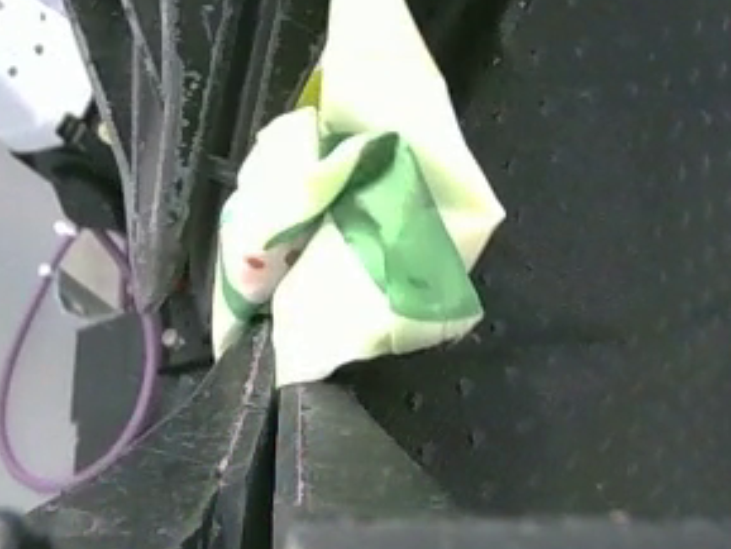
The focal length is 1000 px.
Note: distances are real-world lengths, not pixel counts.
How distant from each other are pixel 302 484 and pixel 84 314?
0.587 m

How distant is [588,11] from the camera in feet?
0.558

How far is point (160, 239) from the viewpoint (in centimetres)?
16.8

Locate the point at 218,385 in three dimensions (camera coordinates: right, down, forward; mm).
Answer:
(-17, 12, 113)

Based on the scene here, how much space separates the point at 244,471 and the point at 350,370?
0.142ft

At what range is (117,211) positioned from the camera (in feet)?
1.799

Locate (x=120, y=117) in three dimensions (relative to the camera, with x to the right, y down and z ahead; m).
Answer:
(-0.047, -0.030, 0.187)

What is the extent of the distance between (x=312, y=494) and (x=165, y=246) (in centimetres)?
9.3

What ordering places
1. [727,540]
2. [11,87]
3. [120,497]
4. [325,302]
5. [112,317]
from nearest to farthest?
1. [727,540]
2. [120,497]
3. [325,302]
4. [11,87]
5. [112,317]

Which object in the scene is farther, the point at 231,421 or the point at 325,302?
the point at 325,302

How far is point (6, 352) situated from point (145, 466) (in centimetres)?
61.0

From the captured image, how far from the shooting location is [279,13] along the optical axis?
160mm

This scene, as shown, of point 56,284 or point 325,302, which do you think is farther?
point 56,284

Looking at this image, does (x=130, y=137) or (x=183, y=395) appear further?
(x=183, y=395)

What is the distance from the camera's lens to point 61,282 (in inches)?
26.25

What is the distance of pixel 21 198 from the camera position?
28.76 inches

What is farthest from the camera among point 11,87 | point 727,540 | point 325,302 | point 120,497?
point 11,87

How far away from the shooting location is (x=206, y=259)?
175mm

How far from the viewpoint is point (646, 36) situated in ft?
0.579

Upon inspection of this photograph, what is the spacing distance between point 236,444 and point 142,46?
100 mm

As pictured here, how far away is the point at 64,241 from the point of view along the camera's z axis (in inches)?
26.59

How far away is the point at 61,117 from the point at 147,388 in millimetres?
170

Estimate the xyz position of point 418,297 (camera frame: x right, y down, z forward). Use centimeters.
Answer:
(0.6, 0.3, 11.9)
